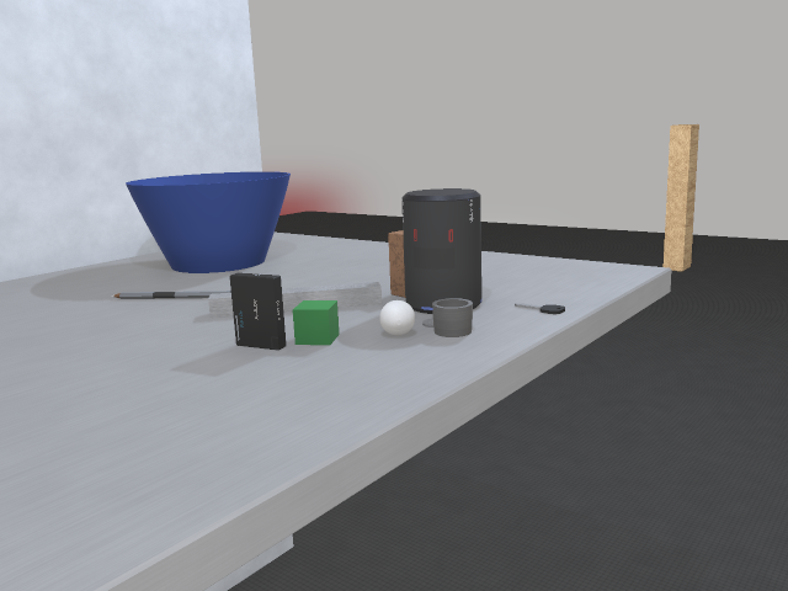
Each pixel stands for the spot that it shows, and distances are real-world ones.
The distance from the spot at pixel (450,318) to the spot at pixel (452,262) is 7.8 cm.
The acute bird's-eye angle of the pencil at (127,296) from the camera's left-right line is 6 deg.
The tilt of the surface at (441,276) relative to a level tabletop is 90 deg.
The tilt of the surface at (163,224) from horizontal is 69 deg.
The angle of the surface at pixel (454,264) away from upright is 0 deg.
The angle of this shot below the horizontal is 14 deg.
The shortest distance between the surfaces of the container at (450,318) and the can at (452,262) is 3.6 cm.
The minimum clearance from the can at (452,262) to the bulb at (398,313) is 3.6 cm.
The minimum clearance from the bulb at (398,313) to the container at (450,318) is 1.5 cm.
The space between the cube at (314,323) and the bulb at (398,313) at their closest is 3.6 cm.
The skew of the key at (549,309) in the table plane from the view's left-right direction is 37 deg.
